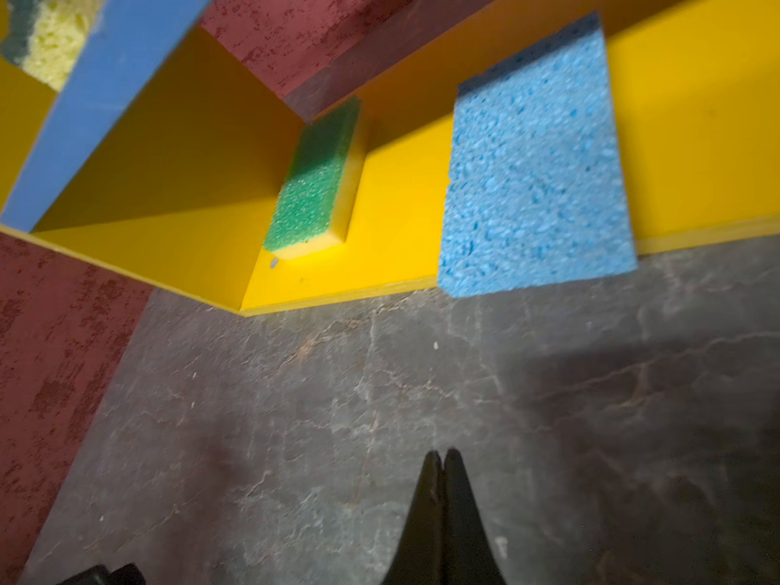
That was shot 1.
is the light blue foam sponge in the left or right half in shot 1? right
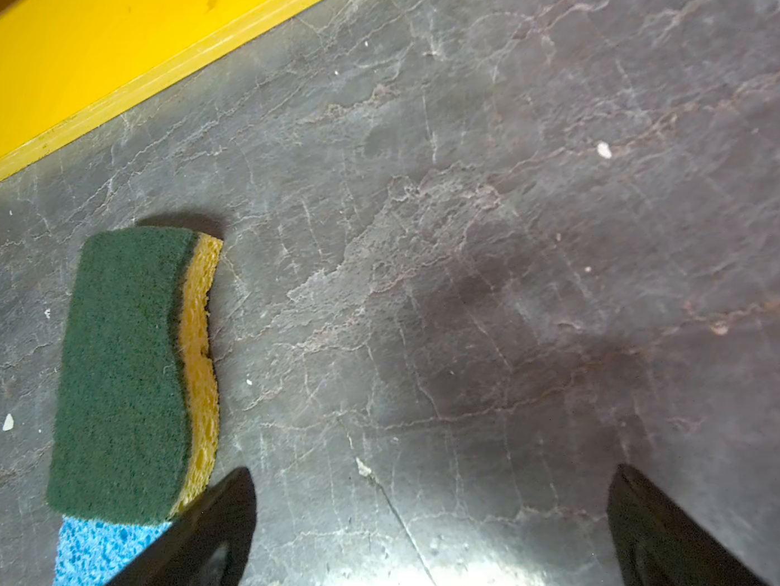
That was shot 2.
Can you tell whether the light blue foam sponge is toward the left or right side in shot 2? left
